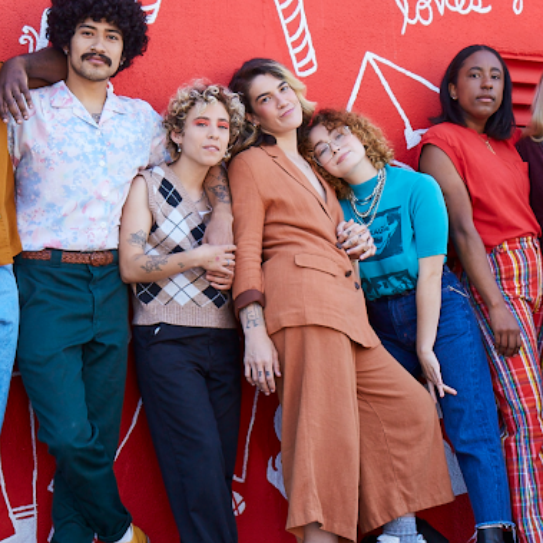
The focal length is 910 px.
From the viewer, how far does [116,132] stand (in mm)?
3556

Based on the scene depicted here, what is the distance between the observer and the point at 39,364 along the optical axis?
10.8 feet

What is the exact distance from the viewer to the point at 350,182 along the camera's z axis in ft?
13.2

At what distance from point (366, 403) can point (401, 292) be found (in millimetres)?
512

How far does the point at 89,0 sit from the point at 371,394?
1.91m

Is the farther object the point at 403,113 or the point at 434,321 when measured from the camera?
the point at 403,113

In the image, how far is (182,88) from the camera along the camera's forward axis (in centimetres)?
371

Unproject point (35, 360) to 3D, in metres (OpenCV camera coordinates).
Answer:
(-0.87, 0.33, 3.29)

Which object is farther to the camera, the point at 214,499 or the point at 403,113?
the point at 403,113

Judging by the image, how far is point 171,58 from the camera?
13.2ft

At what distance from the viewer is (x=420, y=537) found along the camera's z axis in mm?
3703

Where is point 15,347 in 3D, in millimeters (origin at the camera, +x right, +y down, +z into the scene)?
(-922, 273, 3226)

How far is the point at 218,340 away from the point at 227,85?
1219 mm

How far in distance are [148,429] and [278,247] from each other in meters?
0.93

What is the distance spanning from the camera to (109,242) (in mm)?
3471

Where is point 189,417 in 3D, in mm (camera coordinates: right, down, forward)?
(-312, 559, 3451)

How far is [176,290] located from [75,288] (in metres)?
0.41

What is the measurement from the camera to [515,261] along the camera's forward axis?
4.08 m

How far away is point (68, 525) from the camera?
3.39m

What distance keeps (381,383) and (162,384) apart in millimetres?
900

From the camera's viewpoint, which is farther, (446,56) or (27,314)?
(446,56)
